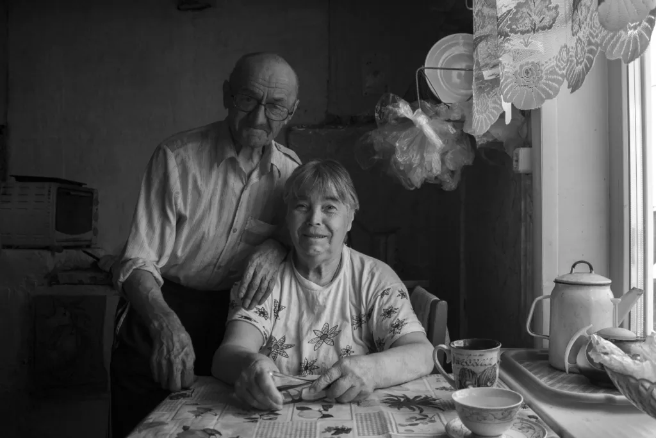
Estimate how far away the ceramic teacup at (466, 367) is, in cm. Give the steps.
Edges: (432, 357), (500, 357)
Physical size ≈ 13.9 cm
Apparent size = 500 - 432 = 68 px
Focal length ≈ 540 px
Depth = focal length × physical size / apparent size = 540 × 13.9 / 68 = 110.4 cm
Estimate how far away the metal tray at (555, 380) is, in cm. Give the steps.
Edges: (504, 351), (624, 405)
Physical size ≈ 30.9 cm
Apparent size = √((624 - 504)² + (405 - 351)²) = 132 px
Depth = focal length × physical size / apparent size = 540 × 30.9 / 132 = 126.4 cm
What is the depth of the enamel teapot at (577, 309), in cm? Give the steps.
Edges: (634, 287), (562, 370)
Physical size ≈ 27.2 cm
Apparent size = √((634 - 562)² + (370 - 287)²) = 110 px
Depth = focal length × physical size / apparent size = 540 × 27.2 / 110 = 133.5 cm
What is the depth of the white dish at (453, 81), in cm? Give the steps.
Edges: (451, 34), (451, 104)
Physical size ≈ 26.6 cm
Apparent size = 104 - 34 = 70 px
Depth = focal length × physical size / apparent size = 540 × 26.6 / 70 = 205.2 cm
